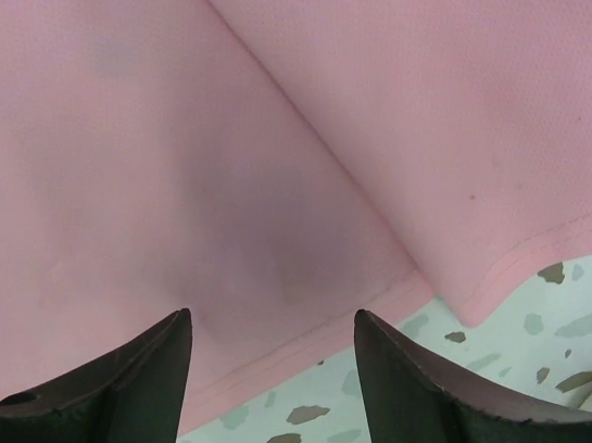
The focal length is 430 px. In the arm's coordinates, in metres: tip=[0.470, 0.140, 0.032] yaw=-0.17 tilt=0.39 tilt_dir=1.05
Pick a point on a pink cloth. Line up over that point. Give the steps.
Pink cloth: pixel (275, 167)
Where the gripper would land: (265, 289)
Offset right in the picture ≈ 0.004 m
Offset up in the picture ≈ 0.048 m
Picture right, in the arm's axes = (cos(yaw), sin(yaw)) = (cos(-0.17), sin(-0.17)) = (0.986, -0.169)
Picture up, in the arm's axes = (-sin(yaw), cos(yaw)) = (0.169, 0.986)
Move = offset right × picture right + offset up × picture up = 0.004 × (0.986, -0.169) + 0.048 × (0.169, 0.986) = (0.012, 0.047) m
Target = tip + move = (0.470, 0.140) + (0.012, 0.047) = (0.482, 0.187) m
Length of the move = √(0.012² + 0.047²) = 0.049 m
Lined up to begin with (within 0.02 m)? 0.049 ≥ 0.02, so no
